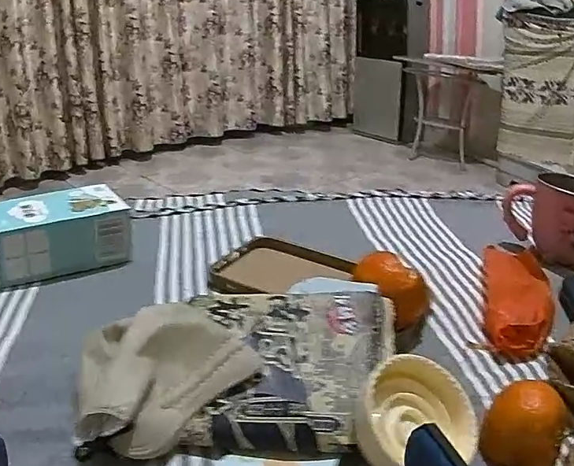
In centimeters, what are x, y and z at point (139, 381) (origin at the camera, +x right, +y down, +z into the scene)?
(-6.4, 6.5, 20.0)

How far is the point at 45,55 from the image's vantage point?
1.882 metres

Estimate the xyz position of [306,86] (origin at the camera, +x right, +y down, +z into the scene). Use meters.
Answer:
(0.141, -0.903, 2.930)

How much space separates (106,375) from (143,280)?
144mm

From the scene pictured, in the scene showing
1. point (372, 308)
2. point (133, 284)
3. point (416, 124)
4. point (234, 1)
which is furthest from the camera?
point (416, 124)

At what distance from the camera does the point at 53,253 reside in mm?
328

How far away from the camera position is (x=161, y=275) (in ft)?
1.136

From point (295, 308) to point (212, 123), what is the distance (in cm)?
251.5

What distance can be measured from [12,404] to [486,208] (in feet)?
1.550

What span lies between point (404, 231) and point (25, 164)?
6.645 ft

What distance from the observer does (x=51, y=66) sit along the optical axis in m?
1.917

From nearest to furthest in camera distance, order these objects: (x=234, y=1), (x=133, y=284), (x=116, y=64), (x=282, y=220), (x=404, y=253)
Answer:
1. (x=133, y=284)
2. (x=404, y=253)
3. (x=282, y=220)
4. (x=116, y=64)
5. (x=234, y=1)

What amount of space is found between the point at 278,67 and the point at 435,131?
980mm

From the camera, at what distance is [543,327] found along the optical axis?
0.277 metres

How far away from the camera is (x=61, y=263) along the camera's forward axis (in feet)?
1.094

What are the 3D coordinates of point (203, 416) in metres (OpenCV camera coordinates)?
(-0.036, 0.082, 0.206)

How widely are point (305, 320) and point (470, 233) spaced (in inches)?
10.16

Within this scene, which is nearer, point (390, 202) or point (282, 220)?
point (282, 220)

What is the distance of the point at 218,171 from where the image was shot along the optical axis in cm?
221.6

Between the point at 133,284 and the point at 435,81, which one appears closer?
the point at 133,284

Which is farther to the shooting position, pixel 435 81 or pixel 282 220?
pixel 435 81

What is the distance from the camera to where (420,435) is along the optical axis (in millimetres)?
102

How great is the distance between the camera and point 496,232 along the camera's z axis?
0.447m
